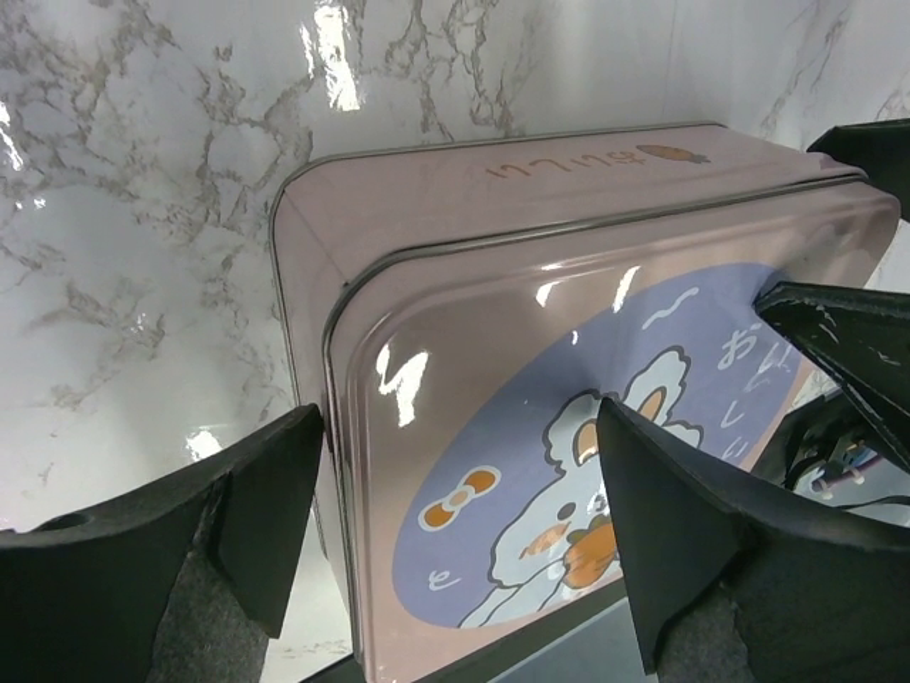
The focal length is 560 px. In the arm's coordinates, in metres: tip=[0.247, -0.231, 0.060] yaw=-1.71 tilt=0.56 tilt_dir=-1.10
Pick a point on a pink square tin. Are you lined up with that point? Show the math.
Pink square tin: pixel (475, 290)
Going straight down, the gripper lands at: (456, 413)
Offset right in the picture ≈ -0.005 m (measured parallel to the ground, though from here the point appears right of the landing spot)
Offset up in the picture ≈ 0.047 m
Picture right, in the arm's axes = (cos(yaw), sin(yaw)) = (cos(-1.71), sin(-1.71)) = (-0.139, -0.990)
Picture up, in the arm's axes = (-sin(yaw), cos(yaw)) = (0.990, -0.139)
Move = offset right × picture right + offset up × picture up = -0.005 × (-0.139, -0.990) + 0.047 × (0.990, -0.139) = (0.047, -0.002) m
New position = tip + move = (0.247, -0.231) + (0.047, -0.002) = (0.294, -0.233) m
Length of the move = √(0.047² + (-0.002)²) = 0.047 m
Lined up (within 0.02 m)? 0.047 ≥ 0.02, so no
